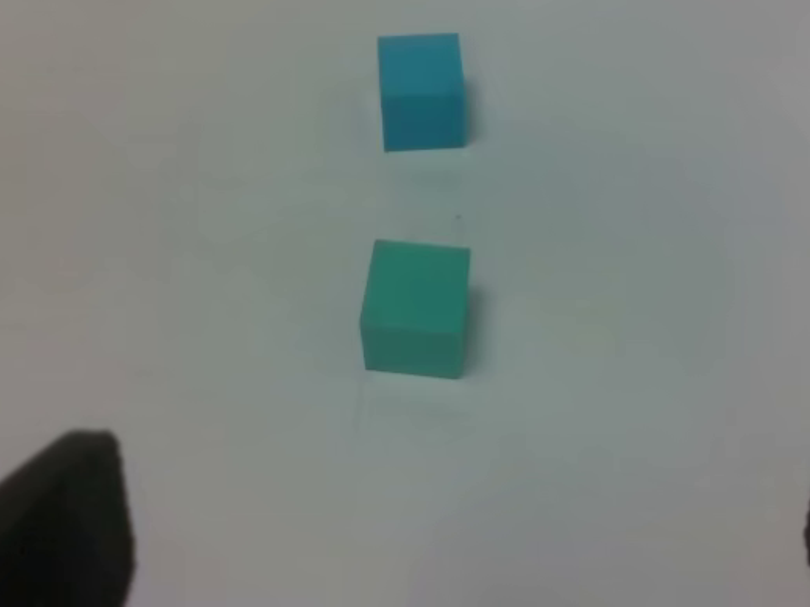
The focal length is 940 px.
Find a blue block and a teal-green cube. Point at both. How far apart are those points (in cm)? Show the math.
Blue block: at (423, 103), depth ≈ 43.6 cm
Teal-green cube: at (414, 317), depth ≈ 35.9 cm
Offset in the image plane ≈ 9.3 cm
Depth offset = 43.6 - 35.9 = 7.7 cm
Total distance = sqrt(offset in the image plane^2 + depth offset^2) = sqrt(9.3^2 + 7.7^2) = 12.1 cm
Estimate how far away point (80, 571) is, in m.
0.105
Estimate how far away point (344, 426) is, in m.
0.374
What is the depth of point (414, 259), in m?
0.375
